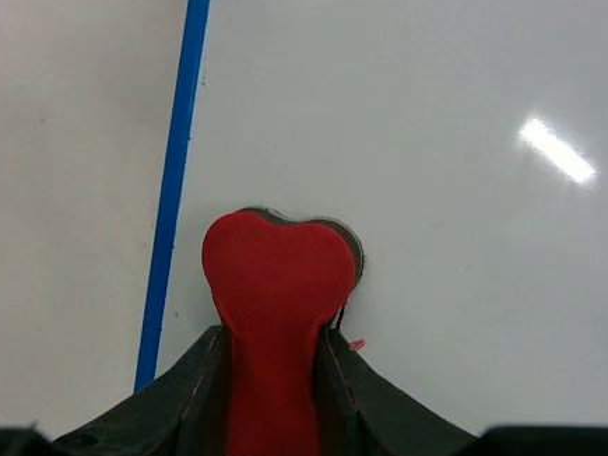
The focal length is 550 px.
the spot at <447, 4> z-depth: 152 mm
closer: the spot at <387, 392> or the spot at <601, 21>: the spot at <387, 392>
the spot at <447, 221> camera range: 160 mm
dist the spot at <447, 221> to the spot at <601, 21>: 66 mm
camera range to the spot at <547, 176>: 159 mm
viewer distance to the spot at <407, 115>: 157 mm
